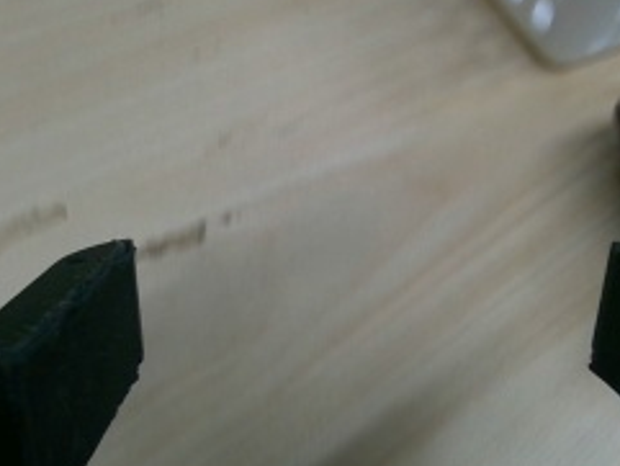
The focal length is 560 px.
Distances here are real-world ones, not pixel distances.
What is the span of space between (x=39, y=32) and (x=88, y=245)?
77 mm

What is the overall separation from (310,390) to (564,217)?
9.2cm

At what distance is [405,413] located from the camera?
0.139 meters

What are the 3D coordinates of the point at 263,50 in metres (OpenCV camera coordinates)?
(-0.015, -0.059, 0.182)

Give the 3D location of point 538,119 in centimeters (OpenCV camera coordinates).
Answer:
(7.5, -3.7, 18.0)

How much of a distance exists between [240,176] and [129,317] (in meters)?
0.076

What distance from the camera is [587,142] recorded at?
17.8 centimetres

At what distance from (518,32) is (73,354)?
18.2 centimetres

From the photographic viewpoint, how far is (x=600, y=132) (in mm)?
181

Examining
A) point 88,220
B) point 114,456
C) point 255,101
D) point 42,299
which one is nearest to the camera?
point 42,299

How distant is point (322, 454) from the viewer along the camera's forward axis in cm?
13.3

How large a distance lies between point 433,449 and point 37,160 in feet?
0.430

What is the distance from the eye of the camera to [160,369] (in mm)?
137

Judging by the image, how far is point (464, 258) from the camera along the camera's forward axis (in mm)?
158

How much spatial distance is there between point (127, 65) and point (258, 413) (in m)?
0.112

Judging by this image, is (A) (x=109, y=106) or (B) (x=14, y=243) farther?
(A) (x=109, y=106)

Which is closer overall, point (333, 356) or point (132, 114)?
point (333, 356)

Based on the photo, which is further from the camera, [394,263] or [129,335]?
[394,263]

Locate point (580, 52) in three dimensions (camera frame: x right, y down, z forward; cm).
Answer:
(9.0, -6.0, 18.5)

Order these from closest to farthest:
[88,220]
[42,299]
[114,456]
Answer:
[42,299]
[114,456]
[88,220]

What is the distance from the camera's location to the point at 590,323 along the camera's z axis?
0.154 metres

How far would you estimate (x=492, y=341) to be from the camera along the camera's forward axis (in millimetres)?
149

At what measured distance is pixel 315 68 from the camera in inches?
7.10
